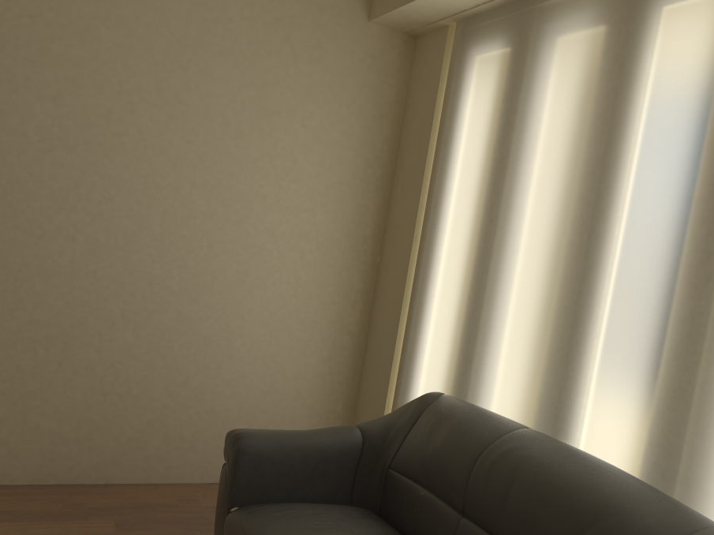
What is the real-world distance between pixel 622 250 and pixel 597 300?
20 centimetres

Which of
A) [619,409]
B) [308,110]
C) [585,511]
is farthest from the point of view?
[308,110]

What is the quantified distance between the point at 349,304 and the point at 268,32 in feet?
4.99

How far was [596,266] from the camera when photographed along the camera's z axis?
248cm

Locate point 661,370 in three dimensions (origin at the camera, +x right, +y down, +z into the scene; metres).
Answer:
(0.94, 0.32, 2.18)

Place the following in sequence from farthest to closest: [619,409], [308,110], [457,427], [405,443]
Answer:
1. [308,110]
2. [405,443]
3. [457,427]
4. [619,409]

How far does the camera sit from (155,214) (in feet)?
11.4

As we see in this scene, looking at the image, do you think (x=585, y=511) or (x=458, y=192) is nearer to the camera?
(x=585, y=511)

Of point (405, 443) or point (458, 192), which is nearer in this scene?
point (405, 443)

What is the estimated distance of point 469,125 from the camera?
331 centimetres

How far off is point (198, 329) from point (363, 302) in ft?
3.13

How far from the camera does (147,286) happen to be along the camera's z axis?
3501 millimetres

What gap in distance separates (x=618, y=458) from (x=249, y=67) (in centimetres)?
252

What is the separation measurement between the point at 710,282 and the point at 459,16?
1967 millimetres

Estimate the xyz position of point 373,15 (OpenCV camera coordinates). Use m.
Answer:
(0.09, -1.35, 3.77)

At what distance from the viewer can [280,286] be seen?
380 cm

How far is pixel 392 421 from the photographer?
2892 mm

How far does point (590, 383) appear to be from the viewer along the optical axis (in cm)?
244

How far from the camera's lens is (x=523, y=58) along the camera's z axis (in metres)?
3.00

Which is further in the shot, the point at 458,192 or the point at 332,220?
the point at 332,220

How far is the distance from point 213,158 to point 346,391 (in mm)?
1523

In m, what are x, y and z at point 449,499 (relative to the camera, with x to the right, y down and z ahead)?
(0.31, 0.79, 2.37)

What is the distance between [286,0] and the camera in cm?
362
